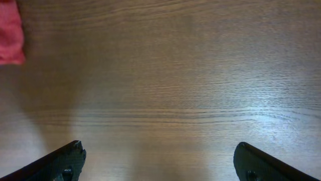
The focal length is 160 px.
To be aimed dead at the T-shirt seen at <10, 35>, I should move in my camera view up.
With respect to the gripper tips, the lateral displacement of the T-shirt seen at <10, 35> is 22.4 cm left.
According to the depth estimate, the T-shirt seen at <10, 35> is 24.2 cm from the camera.
